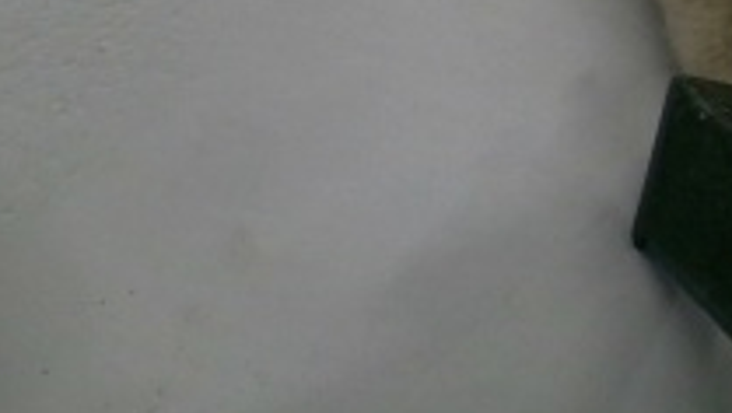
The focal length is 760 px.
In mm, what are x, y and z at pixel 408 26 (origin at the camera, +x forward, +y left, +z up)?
(111, -6, 26)

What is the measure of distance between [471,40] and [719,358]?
0.167 feet

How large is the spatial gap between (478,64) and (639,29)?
2.6 cm

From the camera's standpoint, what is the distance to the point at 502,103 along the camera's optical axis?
0.110m

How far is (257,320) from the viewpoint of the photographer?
0.303ft

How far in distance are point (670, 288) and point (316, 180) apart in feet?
0.150

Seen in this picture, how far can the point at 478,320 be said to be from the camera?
0.098m

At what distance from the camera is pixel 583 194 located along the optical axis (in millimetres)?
107

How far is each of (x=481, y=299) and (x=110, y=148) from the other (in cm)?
5.1

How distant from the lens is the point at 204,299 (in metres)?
0.092

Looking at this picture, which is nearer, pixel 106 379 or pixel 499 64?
pixel 106 379

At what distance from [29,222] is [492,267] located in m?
0.058

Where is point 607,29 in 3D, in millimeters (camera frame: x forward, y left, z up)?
(118, -35, 26)

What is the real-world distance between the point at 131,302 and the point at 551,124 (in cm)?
6.1

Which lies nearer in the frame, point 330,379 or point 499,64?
point 330,379

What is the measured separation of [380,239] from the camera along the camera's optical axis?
9.9 cm

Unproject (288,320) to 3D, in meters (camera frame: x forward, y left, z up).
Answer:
(0.093, 0.010, -0.014)

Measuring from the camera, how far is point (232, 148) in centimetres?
9.9

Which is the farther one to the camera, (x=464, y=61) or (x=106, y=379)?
(x=464, y=61)

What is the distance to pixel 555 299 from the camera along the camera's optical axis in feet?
0.332

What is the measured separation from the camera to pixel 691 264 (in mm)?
87
